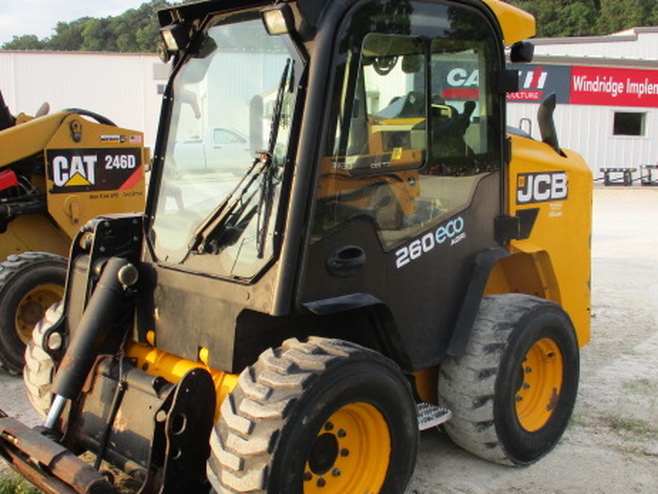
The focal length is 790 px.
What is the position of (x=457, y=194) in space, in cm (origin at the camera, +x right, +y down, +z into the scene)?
(62, -25, 385)

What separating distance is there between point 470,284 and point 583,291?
4.54 feet

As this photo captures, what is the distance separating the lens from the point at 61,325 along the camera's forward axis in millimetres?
3773

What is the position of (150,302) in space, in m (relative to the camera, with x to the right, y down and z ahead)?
(-0.81, 0.25, 3.56)

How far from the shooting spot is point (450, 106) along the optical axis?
3794 millimetres

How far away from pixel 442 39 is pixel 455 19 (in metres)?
0.14

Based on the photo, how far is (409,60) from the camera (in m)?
3.55

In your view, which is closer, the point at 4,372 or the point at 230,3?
the point at 230,3

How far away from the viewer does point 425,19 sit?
3.59 metres

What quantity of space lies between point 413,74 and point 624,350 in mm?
3717

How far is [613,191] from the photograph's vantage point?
21.2 metres

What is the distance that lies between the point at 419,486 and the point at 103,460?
1517 mm

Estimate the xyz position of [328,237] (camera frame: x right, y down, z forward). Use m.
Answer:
(0.00, -0.04, 3.22)

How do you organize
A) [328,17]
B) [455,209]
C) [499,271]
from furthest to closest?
[499,271] → [455,209] → [328,17]

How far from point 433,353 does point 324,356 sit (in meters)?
0.99

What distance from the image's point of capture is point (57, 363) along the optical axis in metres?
3.80

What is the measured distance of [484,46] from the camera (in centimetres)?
397

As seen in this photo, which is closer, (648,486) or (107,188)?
(648,486)

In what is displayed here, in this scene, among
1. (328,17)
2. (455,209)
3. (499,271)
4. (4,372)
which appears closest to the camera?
(328,17)

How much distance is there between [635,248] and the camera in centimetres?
1138

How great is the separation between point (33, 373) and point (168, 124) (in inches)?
55.5

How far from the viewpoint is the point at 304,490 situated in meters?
2.98

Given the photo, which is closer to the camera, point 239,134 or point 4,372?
point 239,134
